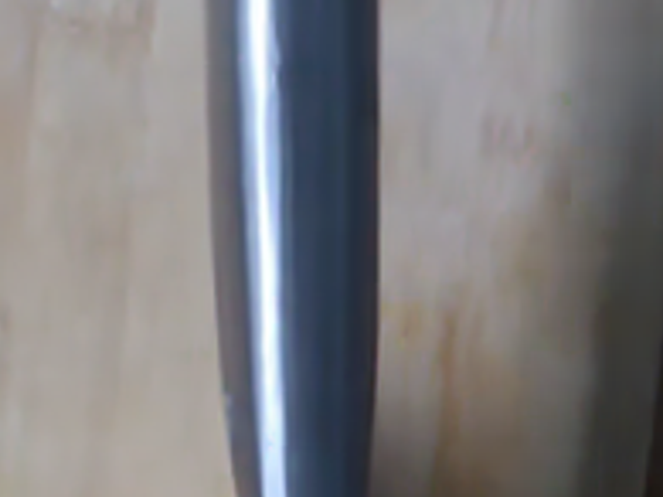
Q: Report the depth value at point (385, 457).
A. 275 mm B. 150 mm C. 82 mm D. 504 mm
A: A.
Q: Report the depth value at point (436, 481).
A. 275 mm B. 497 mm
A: A.
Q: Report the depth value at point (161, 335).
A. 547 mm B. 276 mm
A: B.
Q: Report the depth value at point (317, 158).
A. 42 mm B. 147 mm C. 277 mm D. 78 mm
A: B.
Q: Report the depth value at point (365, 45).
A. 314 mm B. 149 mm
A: B.
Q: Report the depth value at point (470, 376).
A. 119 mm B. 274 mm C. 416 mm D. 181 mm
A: B.
